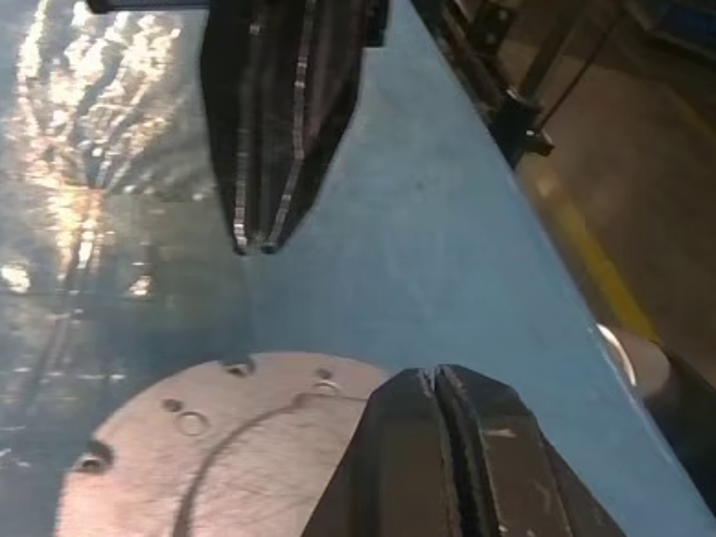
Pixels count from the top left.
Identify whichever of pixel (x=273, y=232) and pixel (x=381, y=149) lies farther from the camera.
Pixel (x=381, y=149).
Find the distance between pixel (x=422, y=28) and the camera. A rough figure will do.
About 40 cm.
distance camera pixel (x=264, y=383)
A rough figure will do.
About 13 cm.
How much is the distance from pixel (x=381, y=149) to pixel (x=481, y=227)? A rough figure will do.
About 5 cm.
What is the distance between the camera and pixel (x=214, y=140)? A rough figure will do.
About 14 cm.
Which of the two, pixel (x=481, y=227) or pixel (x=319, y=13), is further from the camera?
Pixel (x=481, y=227).
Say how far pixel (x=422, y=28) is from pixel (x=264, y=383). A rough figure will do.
About 32 cm.
